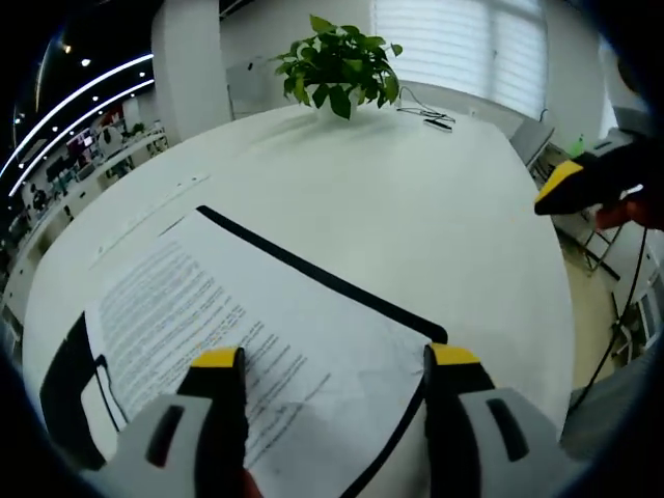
In terms of distance to the camera, between the point at (470, 176) and the page at (240, 310) the larger belongs to the point at (470, 176).
Relative to the camera, the point at (371, 368) sits at a depth of 11.0 centimeters.
The camera sees the point at (390, 127) at a depth of 55.6 centimeters.
A straight line from the point at (390, 127) to the page at (240, 310) would be 62.3 centimeters long.
Between the point at (371, 335) and the point at (470, 176), the distance is 34.1 centimeters.
The range from the camera to the point at (270, 171) is 32.7 centimeters.
The estimated depth of the point at (398, 188) from the camera is 27.6 centimeters.
